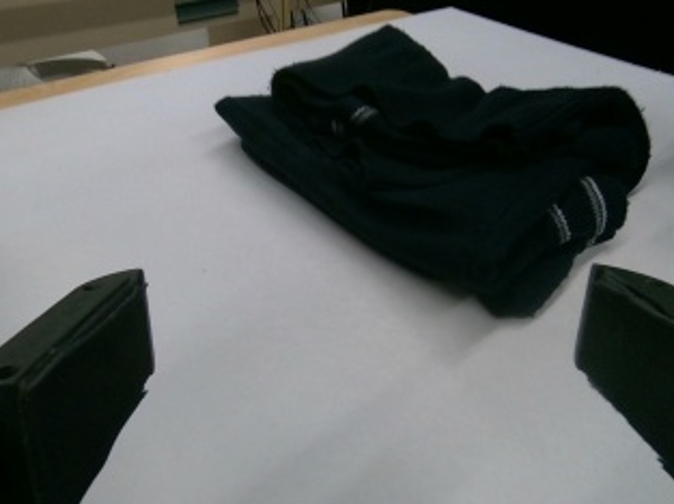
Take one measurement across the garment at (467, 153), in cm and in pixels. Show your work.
Physical size ≈ 22.2 cm
Edge pixels: (295, 64), (616, 231)
Size in pixels = √((616 − 295)² + (231 − 64)²) = 362 px
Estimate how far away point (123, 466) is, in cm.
16.9
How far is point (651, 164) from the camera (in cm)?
32.7
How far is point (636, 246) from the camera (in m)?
0.262
